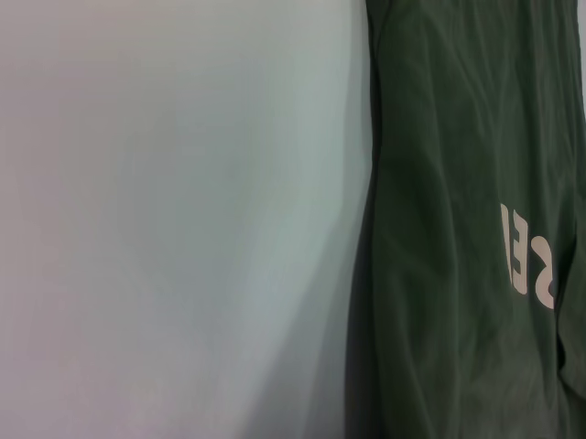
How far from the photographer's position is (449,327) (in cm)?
21.0

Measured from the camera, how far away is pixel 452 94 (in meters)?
0.264

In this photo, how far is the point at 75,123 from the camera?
12.1 cm

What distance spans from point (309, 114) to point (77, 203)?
95 millimetres

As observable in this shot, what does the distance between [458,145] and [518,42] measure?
18.9cm

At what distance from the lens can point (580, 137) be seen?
55.1 centimetres

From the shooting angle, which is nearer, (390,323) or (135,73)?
(135,73)

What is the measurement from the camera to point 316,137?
19.5cm

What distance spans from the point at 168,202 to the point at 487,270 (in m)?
0.190

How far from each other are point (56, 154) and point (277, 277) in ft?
0.255

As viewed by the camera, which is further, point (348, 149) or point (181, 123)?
point (348, 149)

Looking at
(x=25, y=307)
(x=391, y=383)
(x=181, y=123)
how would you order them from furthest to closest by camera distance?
(x=391, y=383), (x=181, y=123), (x=25, y=307)

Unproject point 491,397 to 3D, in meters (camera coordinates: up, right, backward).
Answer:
(-0.091, 0.106, -0.291)

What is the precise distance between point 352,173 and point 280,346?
75mm

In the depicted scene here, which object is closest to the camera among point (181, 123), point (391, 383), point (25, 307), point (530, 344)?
point (25, 307)

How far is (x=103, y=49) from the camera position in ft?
0.421

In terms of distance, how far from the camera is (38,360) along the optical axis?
0.365 ft

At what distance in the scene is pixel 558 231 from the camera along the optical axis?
0.447 m

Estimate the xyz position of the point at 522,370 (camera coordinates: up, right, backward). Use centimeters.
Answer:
(-8.7, 13.8, -32.9)

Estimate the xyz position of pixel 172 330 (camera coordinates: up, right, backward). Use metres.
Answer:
(-0.027, -0.028, -0.138)

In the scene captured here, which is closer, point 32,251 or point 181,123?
point 32,251

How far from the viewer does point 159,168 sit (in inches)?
5.44
